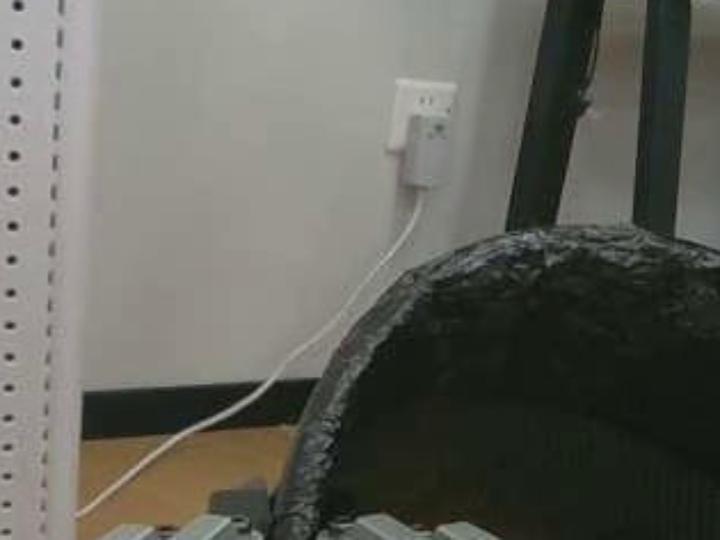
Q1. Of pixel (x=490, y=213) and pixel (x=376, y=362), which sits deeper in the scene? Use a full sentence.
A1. Looking at pixel (x=490, y=213) and pixel (x=376, y=362), the one further back is pixel (x=490, y=213).

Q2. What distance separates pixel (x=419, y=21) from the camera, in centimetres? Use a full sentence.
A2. From the viewpoint of this photo, pixel (x=419, y=21) is 107.7 centimeters away.

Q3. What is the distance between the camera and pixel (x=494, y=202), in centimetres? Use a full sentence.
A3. The range from the camera to pixel (x=494, y=202) is 120.9 centimeters.

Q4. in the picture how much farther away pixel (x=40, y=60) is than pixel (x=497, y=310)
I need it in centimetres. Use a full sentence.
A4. With pixel (x=497, y=310) set to zero depth, pixel (x=40, y=60) sits at 10.6 centimeters.

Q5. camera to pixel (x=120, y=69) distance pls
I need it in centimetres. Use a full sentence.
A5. By my estimate, pixel (x=120, y=69) is 92.5 centimeters from the camera.

